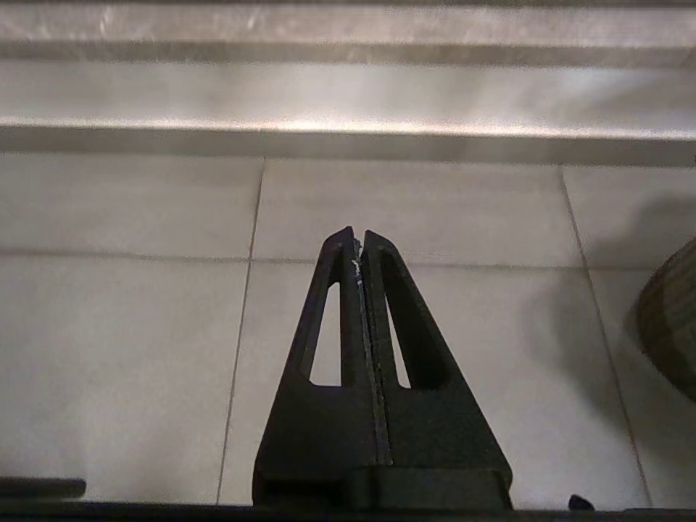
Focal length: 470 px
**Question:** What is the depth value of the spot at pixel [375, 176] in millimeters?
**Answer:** 932 mm

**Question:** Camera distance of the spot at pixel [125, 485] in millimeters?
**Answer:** 651 mm

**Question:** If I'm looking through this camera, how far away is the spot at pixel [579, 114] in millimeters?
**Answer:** 869 mm

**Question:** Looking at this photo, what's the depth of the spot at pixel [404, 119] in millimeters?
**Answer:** 879 mm

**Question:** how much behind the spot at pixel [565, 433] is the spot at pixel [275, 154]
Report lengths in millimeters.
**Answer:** 225 mm

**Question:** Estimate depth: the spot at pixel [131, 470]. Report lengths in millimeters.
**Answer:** 662 mm

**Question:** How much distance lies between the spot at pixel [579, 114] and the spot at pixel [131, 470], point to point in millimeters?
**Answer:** 935 mm

